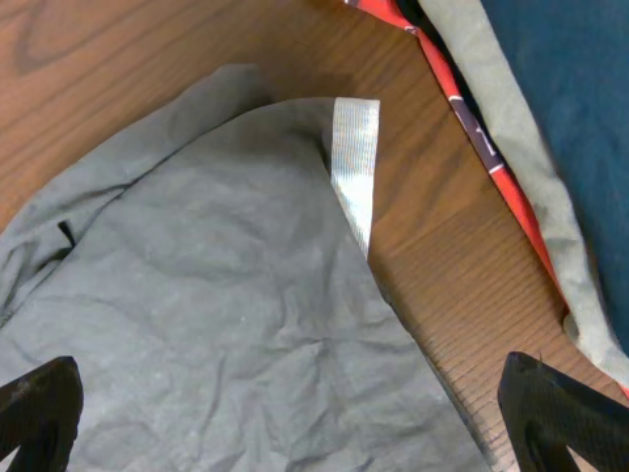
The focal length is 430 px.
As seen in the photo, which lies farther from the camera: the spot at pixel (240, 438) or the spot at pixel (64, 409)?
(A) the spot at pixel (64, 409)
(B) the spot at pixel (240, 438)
(B)
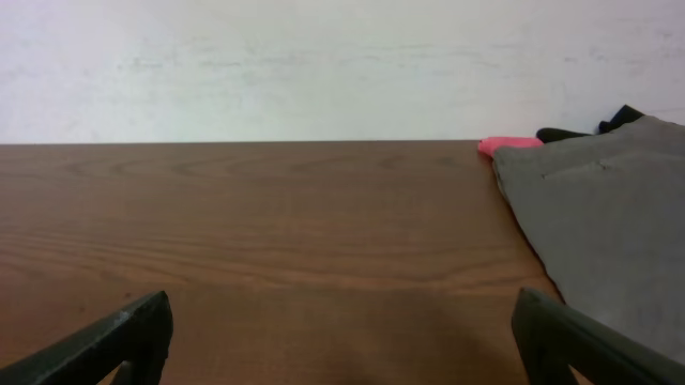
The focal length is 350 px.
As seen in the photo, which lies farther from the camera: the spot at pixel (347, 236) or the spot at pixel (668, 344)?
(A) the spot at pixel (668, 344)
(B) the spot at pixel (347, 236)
(B)
